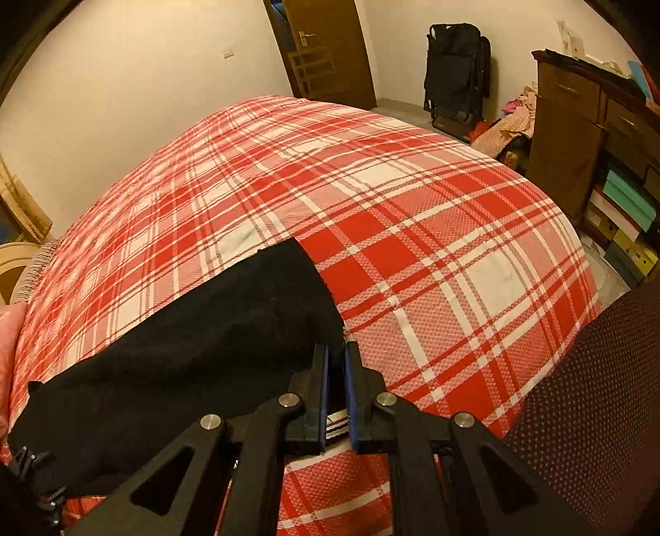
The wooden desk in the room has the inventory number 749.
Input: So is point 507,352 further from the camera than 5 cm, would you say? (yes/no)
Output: Yes
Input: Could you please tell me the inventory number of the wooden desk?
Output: Inventory number 749
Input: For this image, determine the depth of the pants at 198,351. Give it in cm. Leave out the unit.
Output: 16.2
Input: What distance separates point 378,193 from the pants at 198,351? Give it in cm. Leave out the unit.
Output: 21.2
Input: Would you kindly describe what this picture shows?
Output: A robotic gripper reaches toward a black piece of fabric lying on a bed with a red and white plaid cover, with a wooden desk, a door and a folded black item in the background.
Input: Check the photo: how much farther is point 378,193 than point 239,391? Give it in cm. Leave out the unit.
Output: 8.5
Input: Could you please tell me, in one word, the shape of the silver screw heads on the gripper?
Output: Round
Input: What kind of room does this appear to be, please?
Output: A bedroom
